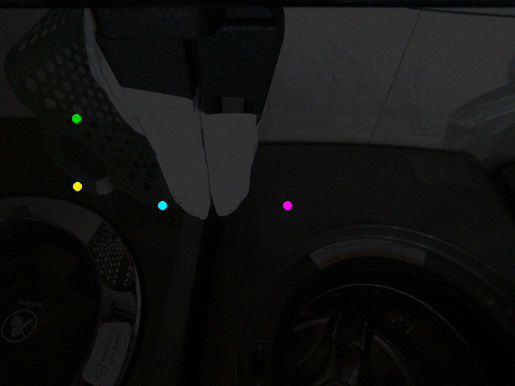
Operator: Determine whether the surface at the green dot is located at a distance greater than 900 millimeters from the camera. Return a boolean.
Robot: False
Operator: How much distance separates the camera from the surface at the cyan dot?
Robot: About 686 millimeters
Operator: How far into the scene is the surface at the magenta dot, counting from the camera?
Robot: About 779 millimeters
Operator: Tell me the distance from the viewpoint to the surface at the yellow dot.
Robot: About 729 millimeters
